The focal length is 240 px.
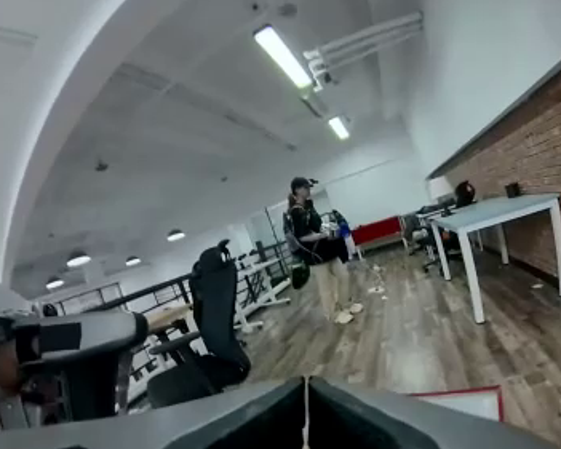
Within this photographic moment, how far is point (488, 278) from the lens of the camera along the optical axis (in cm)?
187.1

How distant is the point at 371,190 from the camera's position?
5.707 meters

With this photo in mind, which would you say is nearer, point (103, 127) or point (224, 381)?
point (224, 381)

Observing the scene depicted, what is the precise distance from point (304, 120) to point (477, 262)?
13.787ft

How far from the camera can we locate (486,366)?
2.901 ft

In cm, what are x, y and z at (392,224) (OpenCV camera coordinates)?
(266.4, -4.8, 542.8)

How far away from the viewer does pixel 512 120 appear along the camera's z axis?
138.0cm

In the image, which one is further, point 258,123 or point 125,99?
point 258,123

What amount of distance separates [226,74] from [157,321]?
309.5 cm

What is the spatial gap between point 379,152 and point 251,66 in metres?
3.801

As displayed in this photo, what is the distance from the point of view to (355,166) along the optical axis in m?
5.818

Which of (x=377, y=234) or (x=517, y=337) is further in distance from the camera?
(x=377, y=234)

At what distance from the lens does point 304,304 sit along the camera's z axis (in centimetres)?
345.5

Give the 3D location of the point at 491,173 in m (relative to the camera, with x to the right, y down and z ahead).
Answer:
(2.199, -0.626, 2.024)

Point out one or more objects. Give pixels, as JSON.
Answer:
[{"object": "lid", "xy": [462, 401]}]

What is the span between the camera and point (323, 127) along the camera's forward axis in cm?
556.7

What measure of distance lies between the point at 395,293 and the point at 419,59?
3.013 m

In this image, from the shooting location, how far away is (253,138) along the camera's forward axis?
17.076ft
